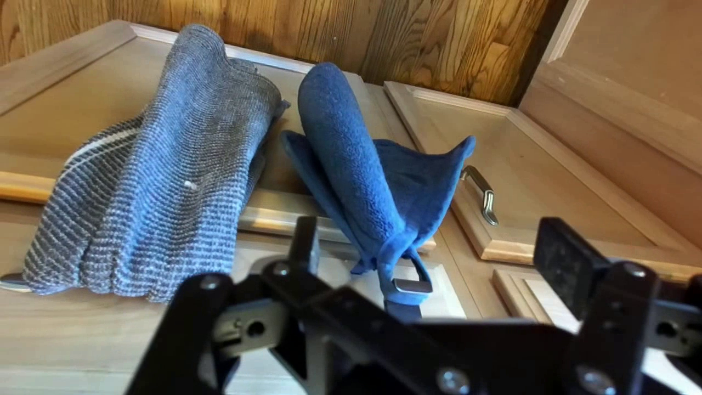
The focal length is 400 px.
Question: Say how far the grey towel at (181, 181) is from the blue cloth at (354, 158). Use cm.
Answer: ~12 cm

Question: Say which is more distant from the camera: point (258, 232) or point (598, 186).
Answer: Point (598, 186)

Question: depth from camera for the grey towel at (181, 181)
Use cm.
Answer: ~27 cm

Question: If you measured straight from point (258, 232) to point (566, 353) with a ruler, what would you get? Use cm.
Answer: ~27 cm

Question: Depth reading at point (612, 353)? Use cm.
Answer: ~8 cm

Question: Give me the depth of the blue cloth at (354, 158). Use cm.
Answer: ~30 cm

